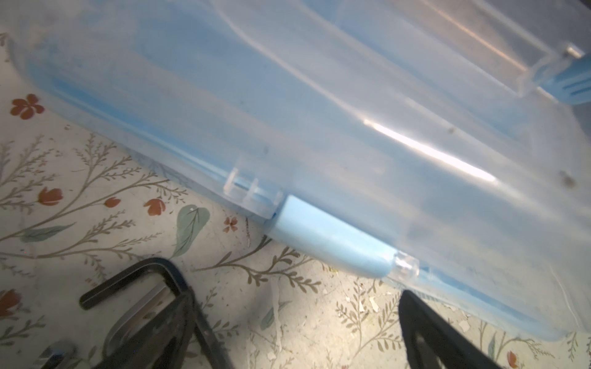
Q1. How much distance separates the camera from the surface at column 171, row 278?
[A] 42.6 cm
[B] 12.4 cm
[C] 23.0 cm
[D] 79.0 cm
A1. B

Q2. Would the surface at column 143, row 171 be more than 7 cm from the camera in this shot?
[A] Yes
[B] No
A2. A

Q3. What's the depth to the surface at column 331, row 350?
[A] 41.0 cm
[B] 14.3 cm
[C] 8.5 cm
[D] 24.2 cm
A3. B

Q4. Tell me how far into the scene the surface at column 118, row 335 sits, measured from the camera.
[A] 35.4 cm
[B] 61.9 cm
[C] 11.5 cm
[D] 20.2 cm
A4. C

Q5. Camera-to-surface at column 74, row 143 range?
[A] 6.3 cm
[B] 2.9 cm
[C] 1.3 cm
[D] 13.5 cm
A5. D

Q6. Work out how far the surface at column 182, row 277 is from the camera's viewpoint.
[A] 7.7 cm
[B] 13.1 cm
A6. B

